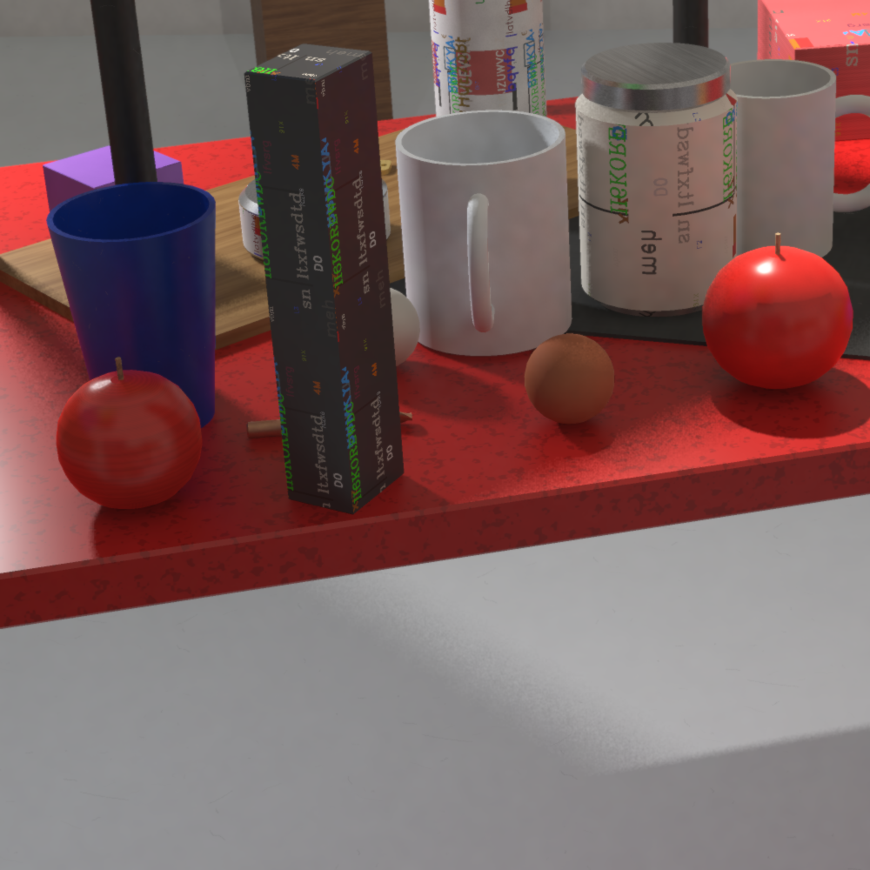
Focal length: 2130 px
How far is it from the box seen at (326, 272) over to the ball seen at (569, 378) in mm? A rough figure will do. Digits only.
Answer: 149
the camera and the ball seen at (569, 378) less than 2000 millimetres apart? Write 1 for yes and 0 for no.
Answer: 1
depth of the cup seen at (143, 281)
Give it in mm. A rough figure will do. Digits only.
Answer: 980
